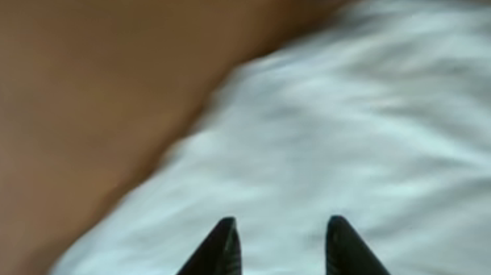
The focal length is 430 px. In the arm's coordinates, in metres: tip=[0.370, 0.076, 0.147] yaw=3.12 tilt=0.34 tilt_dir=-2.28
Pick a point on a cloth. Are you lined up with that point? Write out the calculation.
Cloth: at (474, 121)
Where the gripper would land: (224, 92)
Error right in the picture: about 0.174 m
Error up in the picture: about -0.028 m
Picture right, in the arm's axes = (cos(yaw), sin(yaw)) = (cos(3.12), sin(3.12)) = (-1.000, 0.022)
Picture up, in the arm's axes = (-sin(yaw), cos(yaw)) = (-0.022, -1.000)
Move = error right * picture right + error up * picture up = 0.174 * (-1.000, 0.022) + (-0.028) * (-0.022, -1.000) = (-0.173, 0.032) m
Target = tip + move = (0.370, 0.076) + (-0.173, 0.032) = (0.197, 0.108) m
Length of the move = sqrt((-0.173)^2 + 0.032^2) = 0.176 m
Lined up (within 0.02 m)? 0.176 >= 0.02, so no
